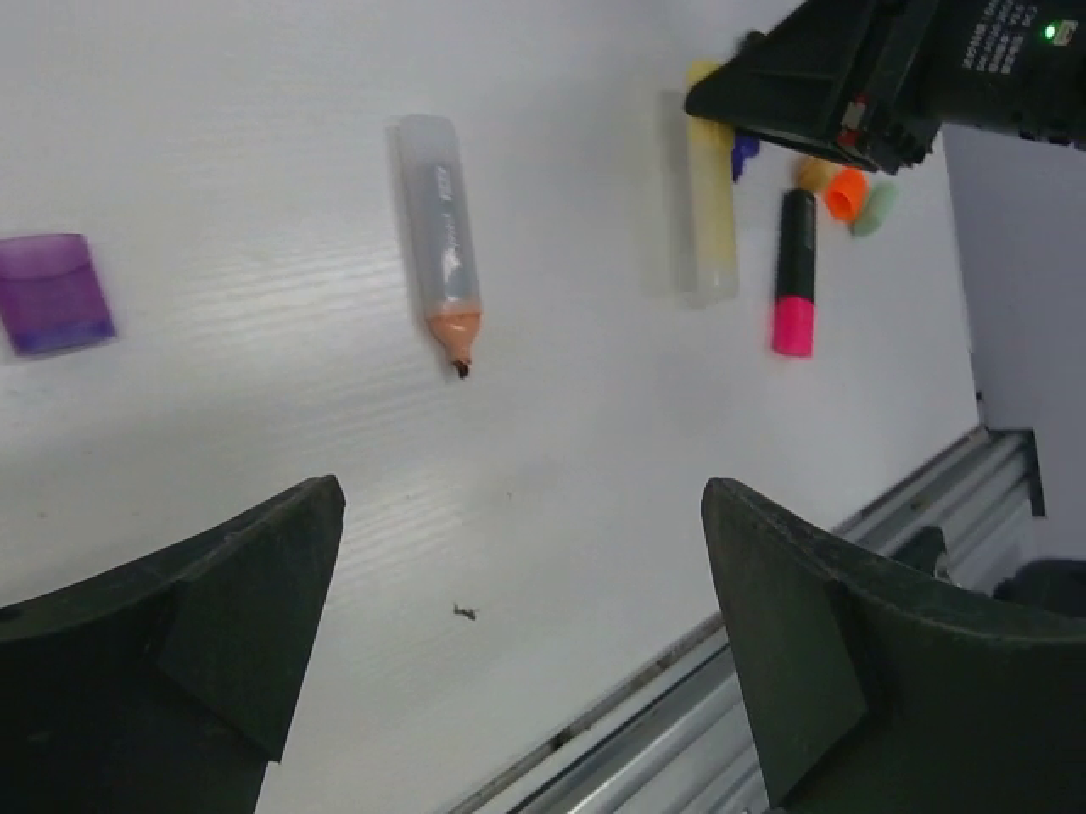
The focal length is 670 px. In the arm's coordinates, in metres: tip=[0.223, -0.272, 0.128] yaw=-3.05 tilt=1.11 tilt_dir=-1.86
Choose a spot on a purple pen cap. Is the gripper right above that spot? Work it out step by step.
Purple pen cap: pixel (55, 309)
Spot straight below the gripper: (337, 485)
Offset right in the picture ≈ -0.087 m
Offset up in the picture ≈ 0.050 m
Picture right, in the arm's axes = (cos(yaw), sin(yaw)) = (cos(-3.05), sin(-3.05)) = (-0.996, -0.091)
Picture up, in the arm's axes = (-sin(yaw), cos(yaw)) = (0.091, -0.996)
Move = offset right · picture right + offset up · picture up = -0.087 · (-0.996, -0.091) + 0.050 · (0.091, -0.996) = (0.091, -0.042) m
New position = tip + move = (0.223, -0.272) + (0.091, -0.042) = (0.314, -0.314) m
Distance to move = √(0.091² + (-0.042)²) = 0.100 m
Lined up (within 0.02 m)? 0.100 ≥ 0.02, so no
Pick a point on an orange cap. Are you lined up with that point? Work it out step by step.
Orange cap: pixel (845, 194)
Spot straight below the gripper: (337, 485)
Offset right in the picture ≈ 0.326 m
Offset up in the picture ≈ 0.189 m
Picture right, in the arm's axes = (cos(yaw), sin(yaw)) = (cos(-3.05), sin(-3.05)) = (-0.996, -0.091)
Picture up, in the arm's axes = (-sin(yaw), cos(yaw)) = (0.091, -0.996)
Move = offset right · picture right + offset up · picture up = 0.326 · (-0.996, -0.091) + 0.189 · (0.091, -0.996) = (-0.307, -0.218) m
New position = tip + move = (0.223, -0.272) + (-0.307, -0.218) = (-0.084, -0.490) m
Distance to move = √((-0.307)² + (-0.218)²) = 0.377 m
Lined up (within 0.02 m)? 0.377 ≥ 0.02, so no
